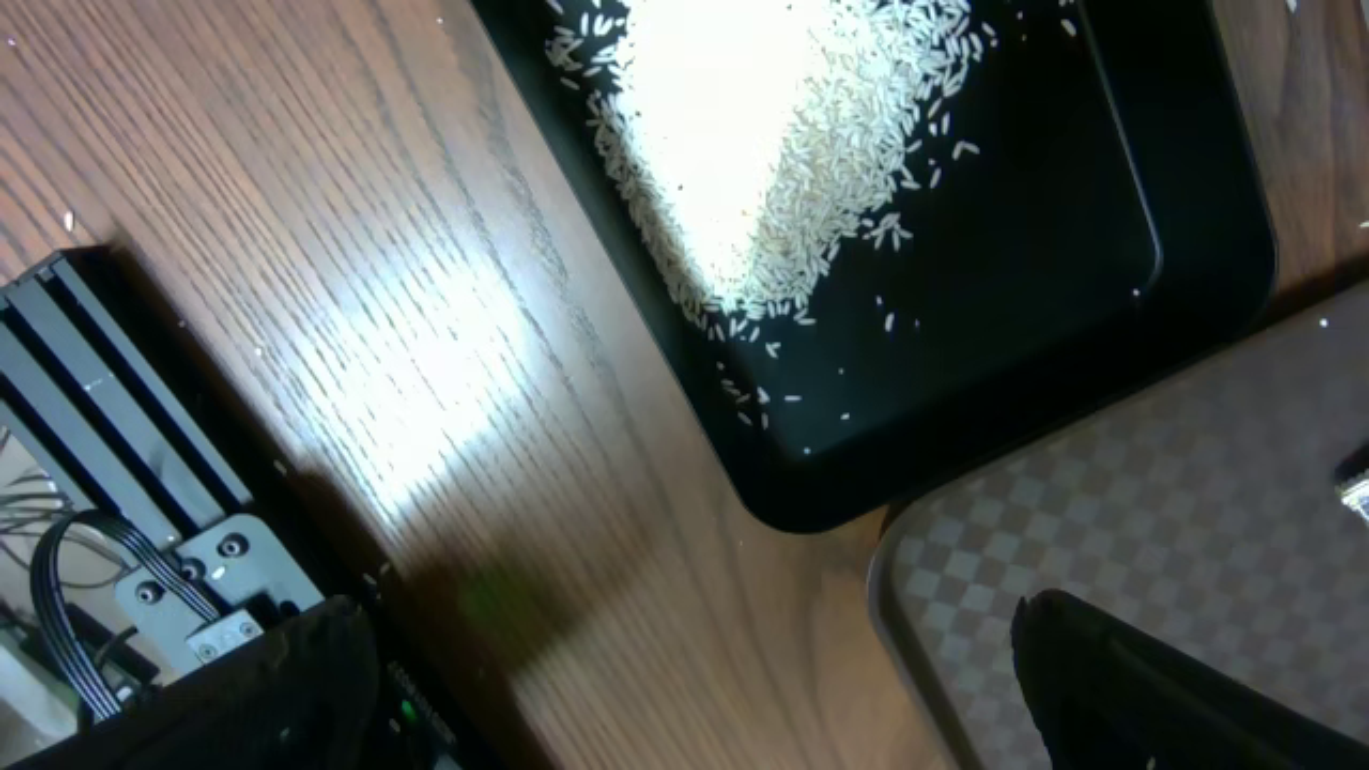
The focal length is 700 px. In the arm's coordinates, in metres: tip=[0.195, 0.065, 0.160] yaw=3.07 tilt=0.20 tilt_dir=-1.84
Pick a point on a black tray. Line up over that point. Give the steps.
Black tray: at (1081, 274)
Going straight down, the gripper lands at: (670, 372)
Offset right in the image ≈ 0.150 m
Offset up in the image ≈ 0.035 m
Image right, in the arm's axes = (cos(yaw), sin(yaw)) = (cos(3.07), sin(3.07)) = (-0.997, 0.072)
Image up, in the arm's axes = (-sin(yaw), cos(yaw)) = (-0.072, -0.997)
Move = offset right × image right + offset up × image up = 0.150 × (-0.997, 0.072) + 0.035 × (-0.072, -0.997) = (-0.152, -0.024) m
Goal = tip + move = (0.195, 0.065) + (-0.152, -0.024) = (0.043, 0.041) m
Distance to move = √((-0.152)² + (-0.024)²) = 0.154 m
Lined up before moving (within 0.02 m)? 0.154 ≥ 0.02, so no
